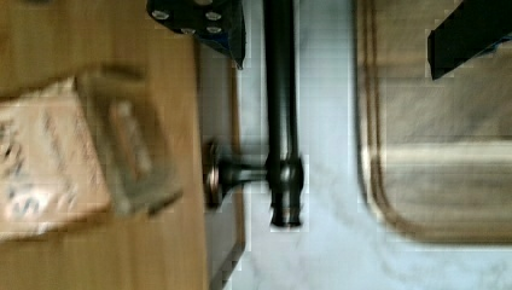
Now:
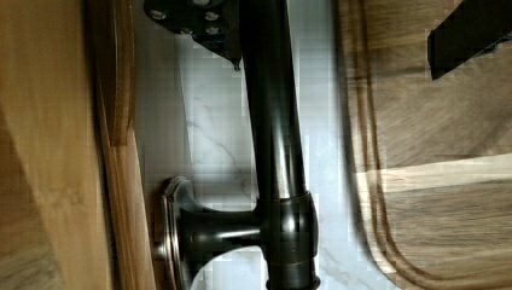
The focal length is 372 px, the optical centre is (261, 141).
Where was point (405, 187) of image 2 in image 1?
[398, 160]
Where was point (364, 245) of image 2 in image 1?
[364, 199]
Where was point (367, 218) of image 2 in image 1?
[367, 179]
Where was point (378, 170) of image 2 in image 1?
[378, 146]
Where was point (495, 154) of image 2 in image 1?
[470, 141]
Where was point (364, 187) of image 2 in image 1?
[366, 158]
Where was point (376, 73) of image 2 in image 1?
[383, 75]
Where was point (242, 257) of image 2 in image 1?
hidden
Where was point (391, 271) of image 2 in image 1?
[383, 218]
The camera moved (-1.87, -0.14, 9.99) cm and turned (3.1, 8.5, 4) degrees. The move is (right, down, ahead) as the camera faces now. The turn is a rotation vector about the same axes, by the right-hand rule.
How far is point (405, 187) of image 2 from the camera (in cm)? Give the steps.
Match in image 1: (398, 160)
Lens distortion: small
Corrected for the turn = (398, 160) rotated by (-3.1, -8.5, -4) degrees = (340, 172)
Disparity in x = 340 - 405 = -65 px
Pixels from centre = 340 - 261 = 79 px
Depth = (focal length * move right - pixels from centre * move ahead) / disparity = (372 * (-1.87) - 79 * 9.99) / (-65) = (-695.64 - 789.21) / (-65) = -1484.85 / (-65) = 22.8 cm
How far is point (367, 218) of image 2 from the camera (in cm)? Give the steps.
Match in image 1: (367, 179)
Lens distortion: small
Corrected for the turn = (367, 179) rotated by (-3.1, -8.5, -4) degrees = (313, 193)
Disparity in x = 313 - 367 = -54 px
Pixels from centre = 313 - 261 = 52 px
Depth = (focal length * move right - pixels from centre * move ahead) / disparity = (372 * (-1.87) - 52 * 9.99) / (-54) = (-695.64 - 519.48) / (-54) = -1215.12 / (-54) = 22.5 cm
